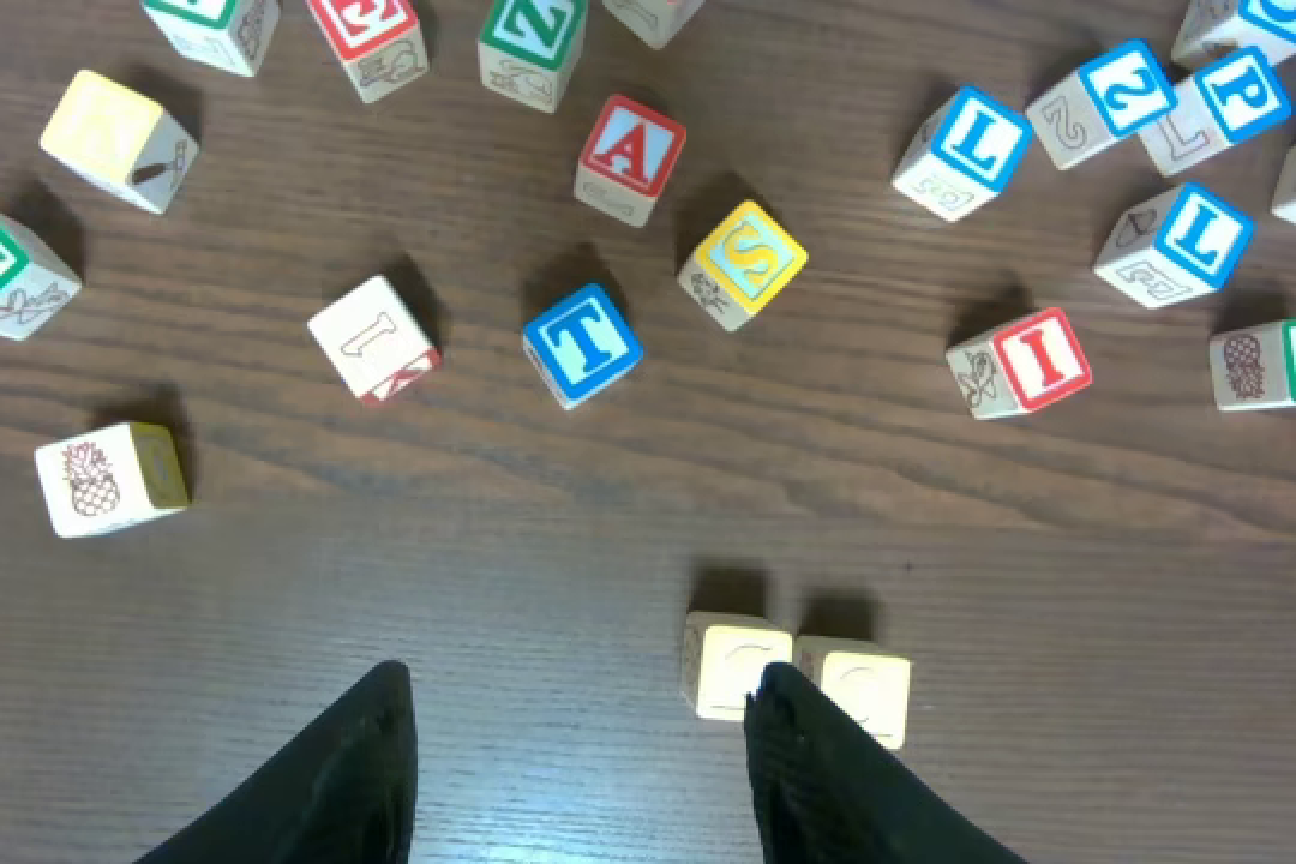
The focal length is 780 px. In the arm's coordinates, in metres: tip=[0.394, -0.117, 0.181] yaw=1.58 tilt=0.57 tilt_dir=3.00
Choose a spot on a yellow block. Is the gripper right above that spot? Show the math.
Yellow block: at (104, 121)
Going straight down, the gripper lands at: (523, 579)
Gap right in the image: about -0.142 m
Gap up in the image: about 0.149 m
Image right, in the arm's axes = (cos(yaw), sin(yaw)) = (cos(1.58), sin(1.58)) = (-0.009, 1.000)
Image up, in the arm's axes = (-sin(yaw), cos(yaw)) = (-1.000, -0.009)
Move = gap right * image right + gap up * image up = -0.142 * (-0.009, 1.000) + 0.149 * (-1.000, -0.009) = (-0.148, -0.143) m
Goal = tip + move = (0.394, -0.117) + (-0.148, -0.143) = (0.246, -0.260) m
Distance to move = sqrt((-0.148)^2 + (-0.143)^2) = 0.206 m
Lined up (within 0.02 m)? 0.206 >= 0.02, so no
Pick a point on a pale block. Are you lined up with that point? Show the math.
Pale block: at (733, 644)
Going straight down, the gripper lands at: (523, 579)
Gap right in the image: about 0.068 m
Gap up in the image: about -0.019 m
Image right, in the arm's axes = (cos(yaw), sin(yaw)) = (cos(1.58), sin(1.58)) = (-0.009, 1.000)
Image up, in the arm's axes = (-sin(yaw), cos(yaw)) = (-1.000, -0.009)
Move = gap right * image right + gap up * image up = 0.068 * (-0.009, 1.000) + (-0.019) * (-1.000, -0.009) = (0.018, 0.068) m
Goal = tip + move = (0.394, -0.117) + (0.018, 0.068) = (0.412, -0.049) m
Distance to move = sqrt(0.018^2 + 0.068^2) = 0.070 m
Lined up (within 0.02 m)? 0.070 >= 0.02, so no
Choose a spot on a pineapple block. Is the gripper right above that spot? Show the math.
Pineapple block: at (109, 471)
Going straight down, the gripper lands at: (523, 579)
Gap right in the image: about -0.133 m
Gap up in the image: about 0.035 m
Image right, in the arm's axes = (cos(yaw), sin(yaw)) = (cos(1.58), sin(1.58)) = (-0.009, 1.000)
Image up, in the arm's axes = (-sin(yaw), cos(yaw)) = (-1.000, -0.009)
Move = gap right * image right + gap up * image up = -0.133 * (-0.009, 1.000) + 0.035 * (-1.000, -0.009) = (-0.034, -0.133) m
Goal = tip + move = (0.394, -0.117) + (-0.034, -0.133) = (0.360, -0.250) m
Distance to move = sqrt((-0.034)^2 + (-0.133)^2) = 0.137 m
Lined up (within 0.02 m)? 0.137 >= 0.02, so no
